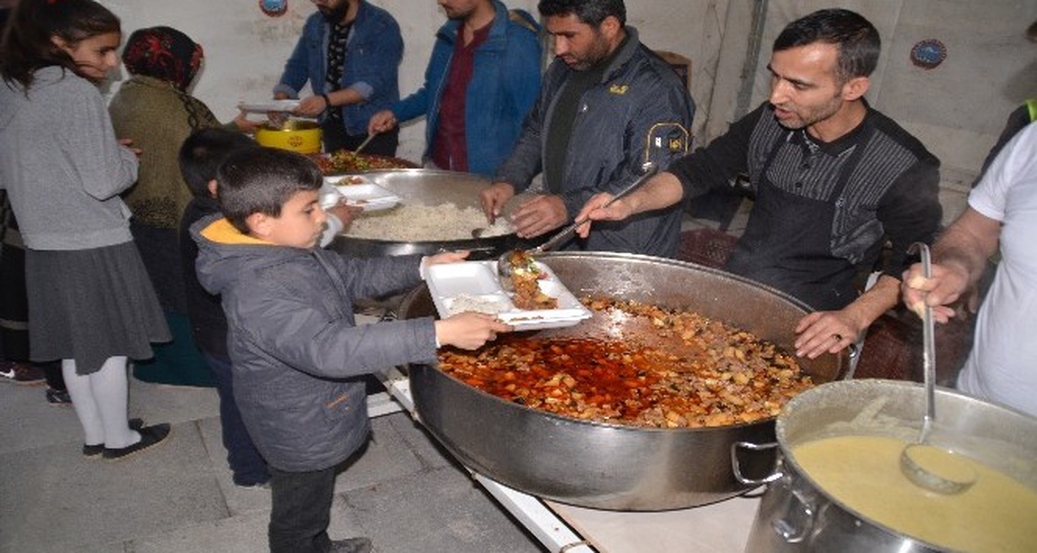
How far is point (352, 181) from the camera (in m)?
3.424
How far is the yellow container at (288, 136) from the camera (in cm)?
391.1
